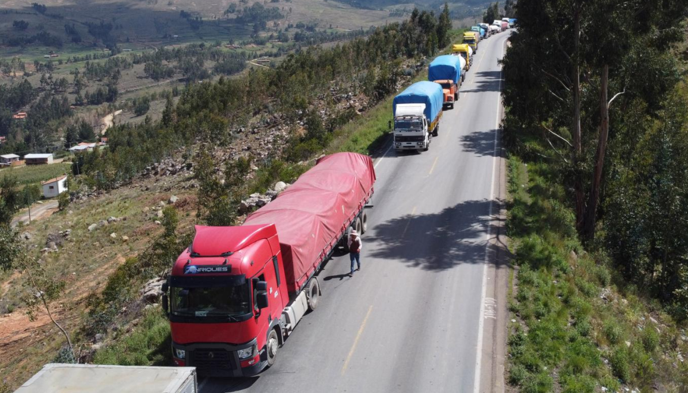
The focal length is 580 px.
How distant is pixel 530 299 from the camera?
18507 mm

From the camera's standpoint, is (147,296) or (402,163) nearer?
(147,296)

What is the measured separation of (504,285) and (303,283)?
7294 millimetres

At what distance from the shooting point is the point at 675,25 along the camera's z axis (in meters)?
27.2

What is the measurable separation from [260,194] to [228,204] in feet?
14.2

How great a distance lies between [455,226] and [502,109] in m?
24.8

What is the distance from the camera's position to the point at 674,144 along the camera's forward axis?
35970 mm

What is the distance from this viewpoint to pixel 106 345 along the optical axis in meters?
18.8

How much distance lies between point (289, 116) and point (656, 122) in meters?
37.2

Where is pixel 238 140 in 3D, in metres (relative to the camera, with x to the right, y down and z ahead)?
(-12.50, -6.67, 68.16)

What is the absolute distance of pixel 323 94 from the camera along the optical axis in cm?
7377

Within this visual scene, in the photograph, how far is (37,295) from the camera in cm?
3077

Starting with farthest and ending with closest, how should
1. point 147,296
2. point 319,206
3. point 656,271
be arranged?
point 656,271, point 147,296, point 319,206

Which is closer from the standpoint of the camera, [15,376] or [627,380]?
[627,380]

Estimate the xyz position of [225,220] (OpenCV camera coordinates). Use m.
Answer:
(-5.43, 1.09, 26.31)

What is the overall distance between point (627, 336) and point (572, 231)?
27.3 feet

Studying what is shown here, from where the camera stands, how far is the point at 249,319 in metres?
13.6

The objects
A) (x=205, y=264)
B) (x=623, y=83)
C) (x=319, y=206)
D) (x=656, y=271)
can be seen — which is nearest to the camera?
(x=205, y=264)

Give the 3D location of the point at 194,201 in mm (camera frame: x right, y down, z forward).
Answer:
(-12576, 453, 48406)

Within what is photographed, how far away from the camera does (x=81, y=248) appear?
47.8 metres

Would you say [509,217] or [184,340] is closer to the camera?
[184,340]

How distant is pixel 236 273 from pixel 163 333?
495cm

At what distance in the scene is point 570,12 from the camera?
25358 mm
